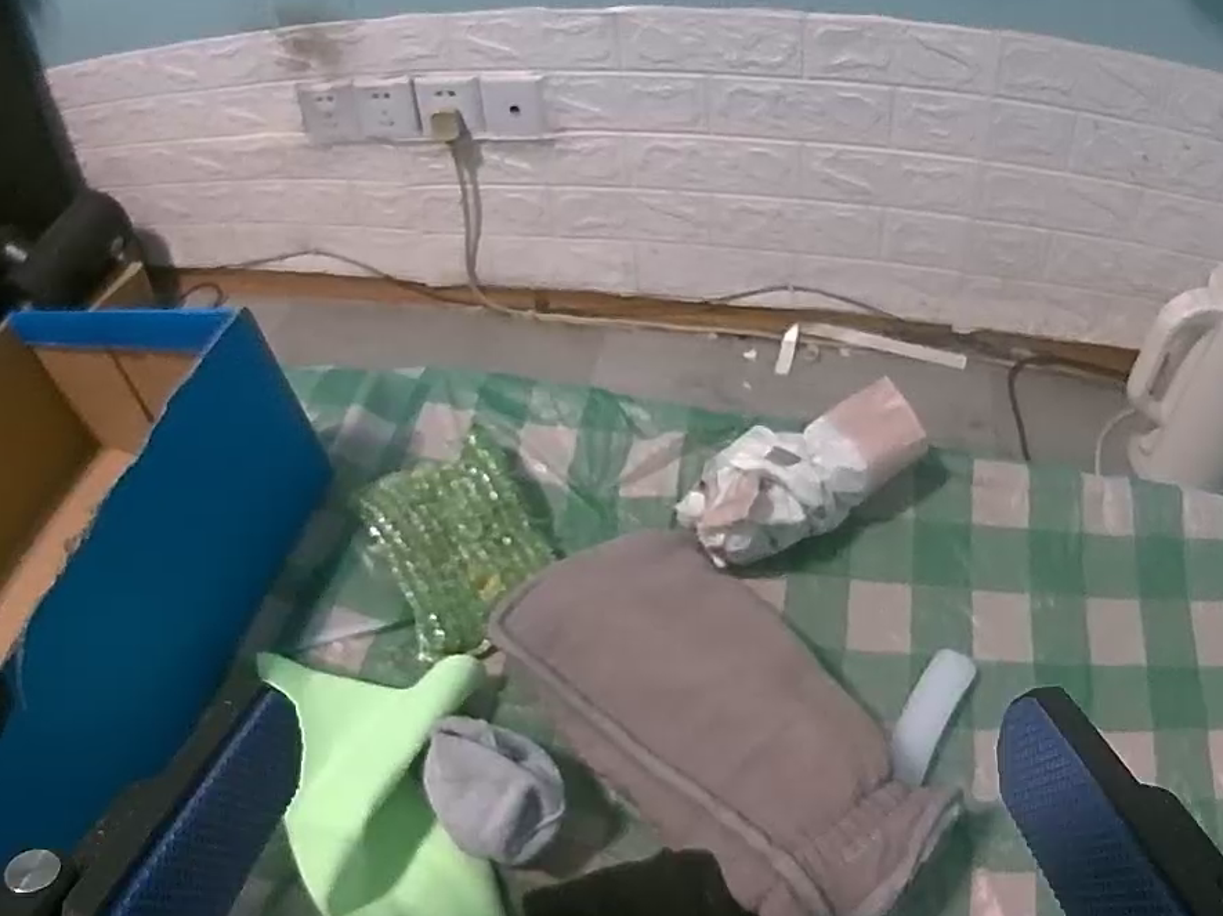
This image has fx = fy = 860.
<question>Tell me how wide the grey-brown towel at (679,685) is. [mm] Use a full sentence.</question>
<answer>To fit around the grey-brown towel at (679,685), the fingers should spread 88 millimetres.</answer>
